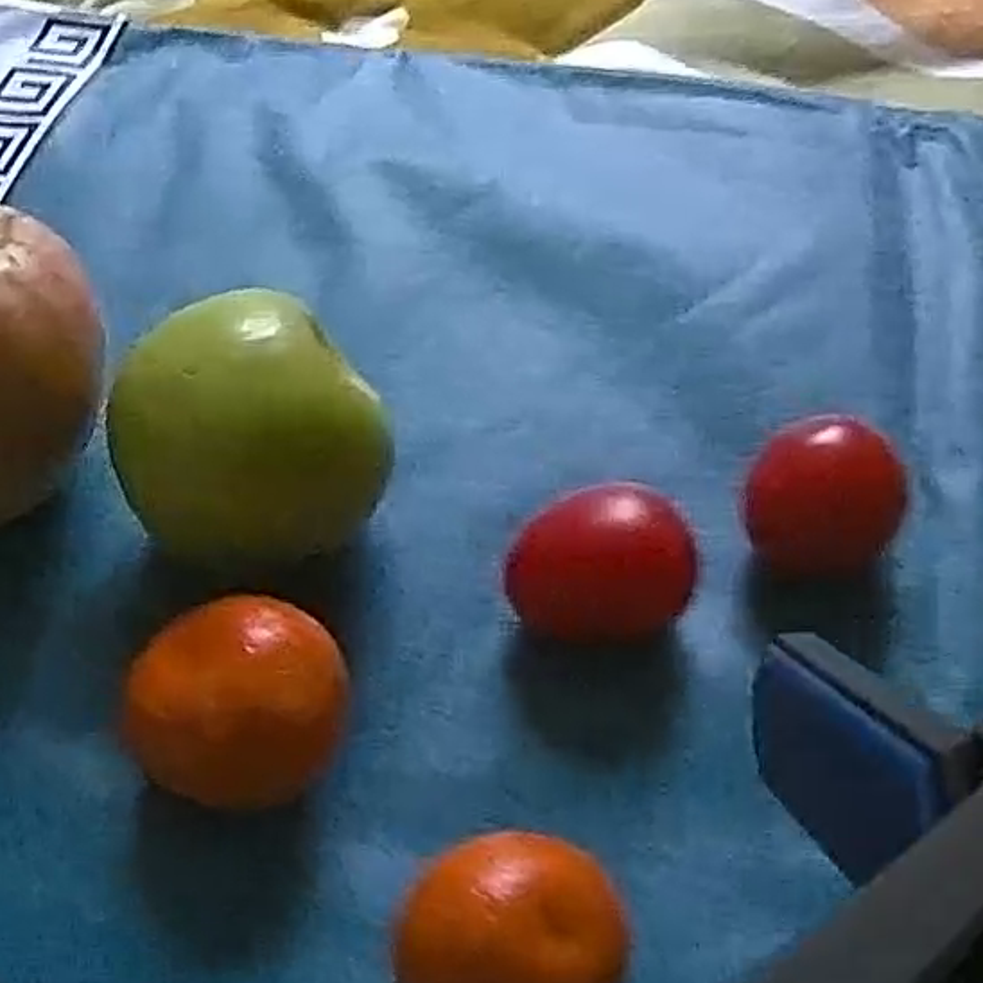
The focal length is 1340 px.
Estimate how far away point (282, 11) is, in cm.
73.8
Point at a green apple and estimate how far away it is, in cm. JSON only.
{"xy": [246, 440], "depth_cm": 23.6}
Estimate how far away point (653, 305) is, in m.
0.306
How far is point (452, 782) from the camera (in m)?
0.231
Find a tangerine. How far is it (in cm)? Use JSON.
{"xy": [235, 700], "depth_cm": 21.4}
